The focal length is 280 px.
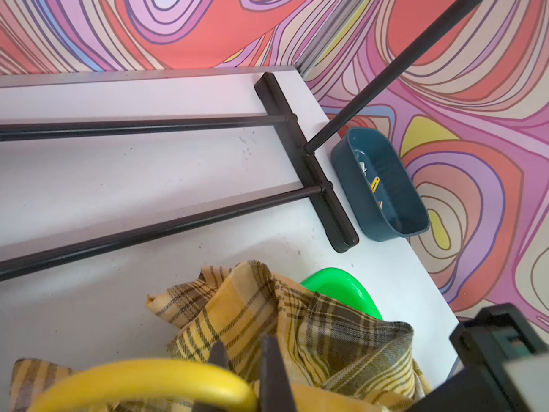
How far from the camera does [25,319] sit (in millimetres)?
257

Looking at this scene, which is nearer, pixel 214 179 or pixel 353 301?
pixel 353 301

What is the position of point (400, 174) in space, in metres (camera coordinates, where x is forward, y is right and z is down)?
(0.720, 0.284, -0.070)

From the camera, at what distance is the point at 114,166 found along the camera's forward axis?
37.8cm

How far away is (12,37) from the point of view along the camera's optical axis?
1.066ft

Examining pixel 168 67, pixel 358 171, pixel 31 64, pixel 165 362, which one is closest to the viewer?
pixel 165 362

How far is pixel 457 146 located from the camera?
0.659 m

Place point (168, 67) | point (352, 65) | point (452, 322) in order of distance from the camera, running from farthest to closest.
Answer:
point (352, 65) → point (452, 322) → point (168, 67)

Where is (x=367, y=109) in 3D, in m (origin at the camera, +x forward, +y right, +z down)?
(0.764, 0.224, -0.229)

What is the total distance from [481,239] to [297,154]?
422mm

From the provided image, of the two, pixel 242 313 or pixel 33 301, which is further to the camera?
pixel 33 301

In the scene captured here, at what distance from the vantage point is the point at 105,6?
37.5cm

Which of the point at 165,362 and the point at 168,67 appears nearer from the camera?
the point at 165,362

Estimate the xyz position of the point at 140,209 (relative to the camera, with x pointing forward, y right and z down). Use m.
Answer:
(0.376, -0.191, 0.004)

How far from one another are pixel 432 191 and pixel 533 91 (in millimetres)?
229

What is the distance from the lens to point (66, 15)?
35.0cm

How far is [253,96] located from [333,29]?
0.298 m

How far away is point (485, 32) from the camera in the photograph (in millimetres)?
584

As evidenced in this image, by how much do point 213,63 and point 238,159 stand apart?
0.239 meters

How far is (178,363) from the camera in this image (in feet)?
0.213

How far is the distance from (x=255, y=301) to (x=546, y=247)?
0.627 metres

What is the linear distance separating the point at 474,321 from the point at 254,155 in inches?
17.06

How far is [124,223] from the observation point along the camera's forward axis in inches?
14.00
